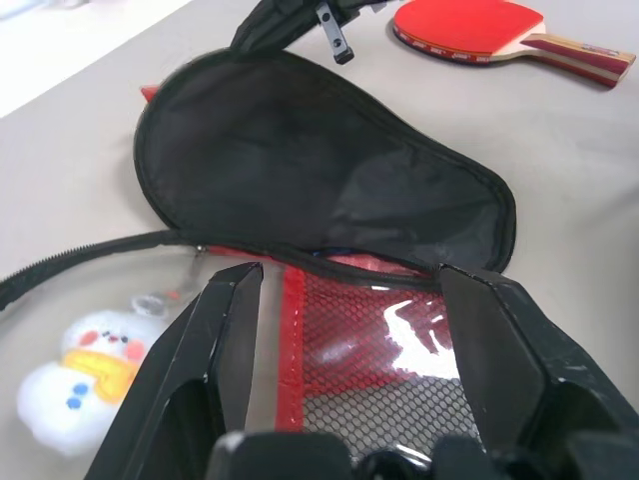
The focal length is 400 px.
what depth is the spot at pixel <425, 157> at
A rough figure will do. Don't use digits. Answer: Twenty-eight centimetres
farther from camera: the spot at pixel <451, 49> than the spot at pixel <573, 231>? Answer: Yes
Checking: how far is the spot at pixel <138, 321> from my camera right now? A rough figure will do. Don't use digits. Answer: Twenty centimetres
Taking the spot at pixel <449, 297> as the closer one, how much farther is the spot at pixel <361, 313>? A rough figure will do. Don't use digits. Answer: Eleven centimetres
Let me know the depth of the spot at pixel <541, 144>. A rough figure will do. Don't use digits. Answer: Thirty-one centimetres
